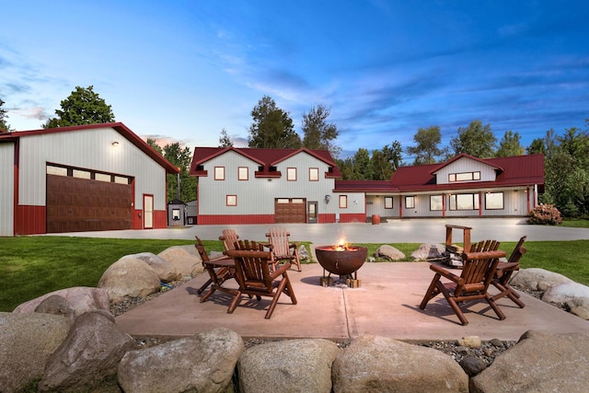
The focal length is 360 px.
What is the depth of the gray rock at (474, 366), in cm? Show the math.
Opposite edges: (466, 355), (479, 373)
Physical size ~ 21.0 cm
Apparent size = sqrt((479 - 466)**2 + (373 - 355)**2) = 22 px
Depth = focal length * physical size / apparent size = 360 * 21.0 / 22 = 343.6 cm
